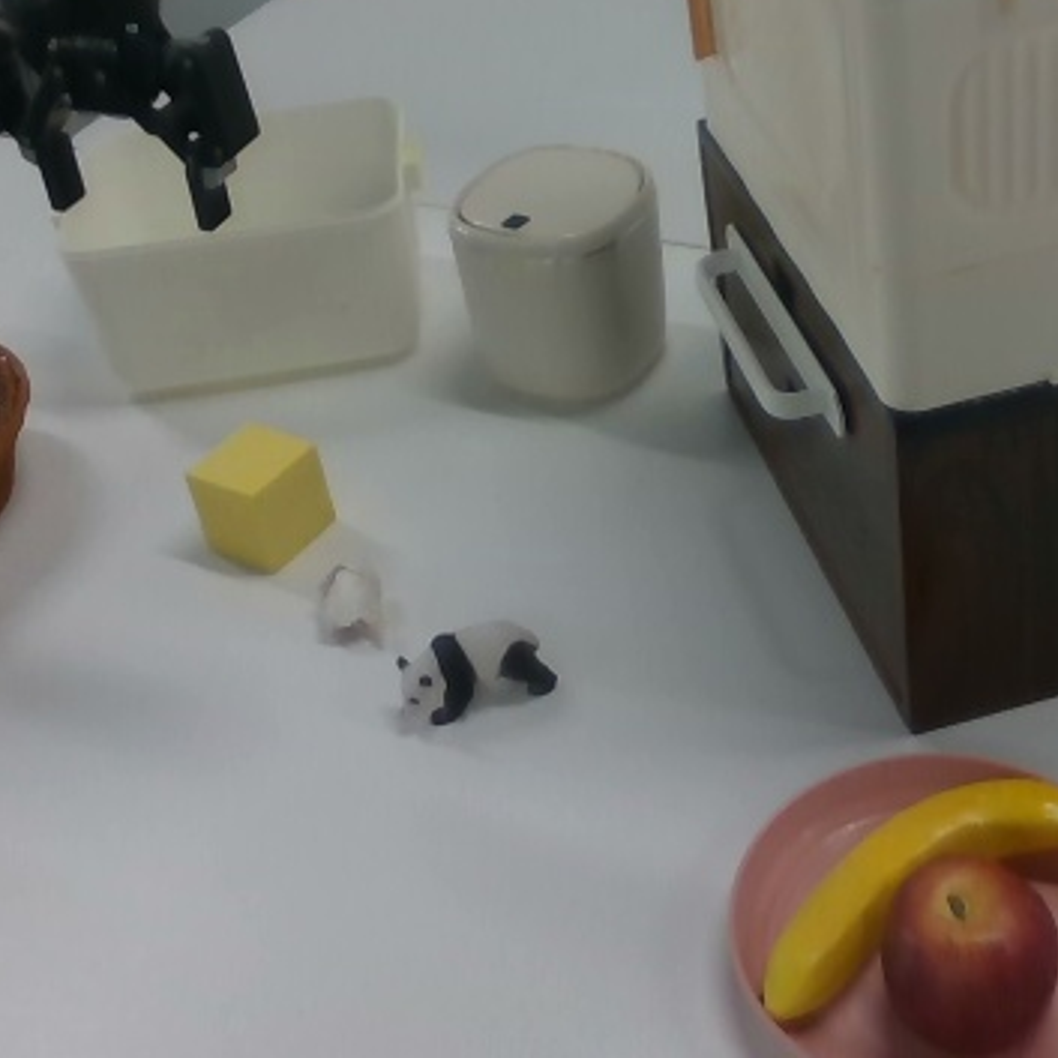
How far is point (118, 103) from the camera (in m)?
0.886
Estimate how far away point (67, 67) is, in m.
0.887
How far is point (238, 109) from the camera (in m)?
0.892
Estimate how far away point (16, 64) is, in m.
0.918
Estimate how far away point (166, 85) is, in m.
0.907
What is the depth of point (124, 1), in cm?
85.3
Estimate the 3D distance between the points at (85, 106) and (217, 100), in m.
0.079
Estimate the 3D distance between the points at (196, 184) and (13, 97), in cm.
12.1
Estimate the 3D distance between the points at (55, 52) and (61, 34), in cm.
4.4
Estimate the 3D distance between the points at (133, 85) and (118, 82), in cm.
0.8
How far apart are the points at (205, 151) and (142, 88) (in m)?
0.042
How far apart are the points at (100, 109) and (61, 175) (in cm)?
6.5
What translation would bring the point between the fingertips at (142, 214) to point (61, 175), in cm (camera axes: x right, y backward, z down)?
-4.3, -0.2, -2.0
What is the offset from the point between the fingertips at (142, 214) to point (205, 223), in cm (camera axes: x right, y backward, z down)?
3.9, 2.8, 0.6
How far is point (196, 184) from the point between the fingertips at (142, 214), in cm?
5.7
